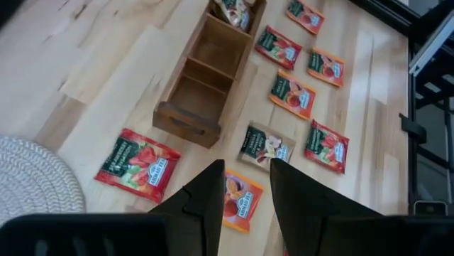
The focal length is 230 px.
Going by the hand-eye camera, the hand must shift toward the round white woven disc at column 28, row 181 down.
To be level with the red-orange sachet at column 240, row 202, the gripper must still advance 5.6in.
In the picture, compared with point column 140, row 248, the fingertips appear higher.
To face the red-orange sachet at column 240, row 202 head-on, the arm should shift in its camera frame down.
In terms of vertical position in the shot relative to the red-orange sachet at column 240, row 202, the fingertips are further up.
